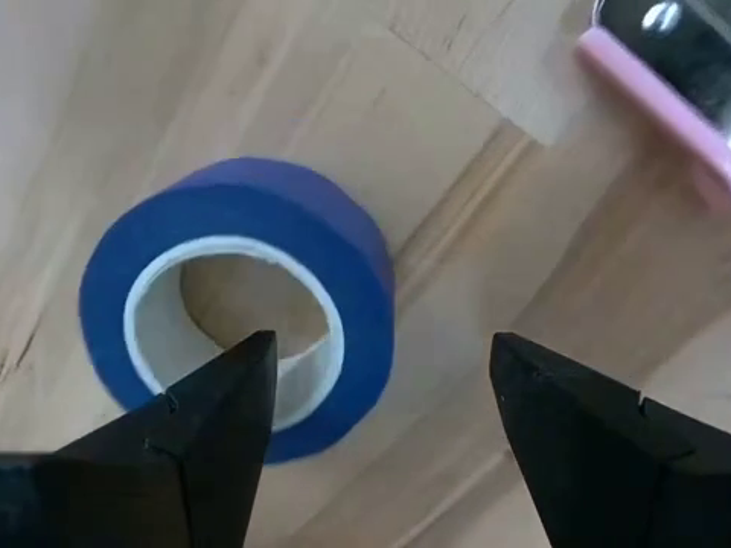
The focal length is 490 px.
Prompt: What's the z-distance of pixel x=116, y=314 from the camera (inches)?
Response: 3.7 in, roughly.

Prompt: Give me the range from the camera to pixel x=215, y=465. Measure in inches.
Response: 2.8 in, roughly.

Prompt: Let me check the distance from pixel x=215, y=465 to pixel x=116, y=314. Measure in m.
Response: The distance is about 0.040 m.

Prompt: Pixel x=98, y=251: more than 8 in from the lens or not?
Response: No.

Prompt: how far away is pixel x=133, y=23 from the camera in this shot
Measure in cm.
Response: I'd estimate 9.6 cm.

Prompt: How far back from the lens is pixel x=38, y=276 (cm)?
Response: I'd estimate 11.8 cm.

